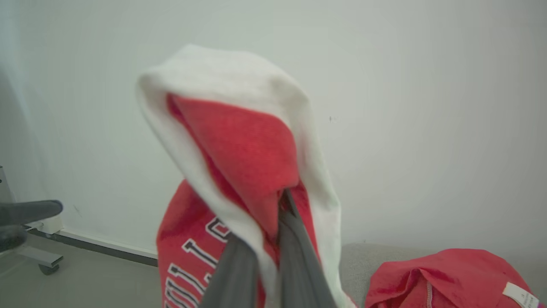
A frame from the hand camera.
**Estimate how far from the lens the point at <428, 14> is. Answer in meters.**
0.421m

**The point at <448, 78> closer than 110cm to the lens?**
Yes

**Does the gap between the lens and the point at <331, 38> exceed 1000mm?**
No

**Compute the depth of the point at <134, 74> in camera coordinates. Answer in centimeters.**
57.1cm

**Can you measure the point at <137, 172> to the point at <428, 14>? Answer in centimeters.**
87.7cm

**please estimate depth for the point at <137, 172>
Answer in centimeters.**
67.4cm

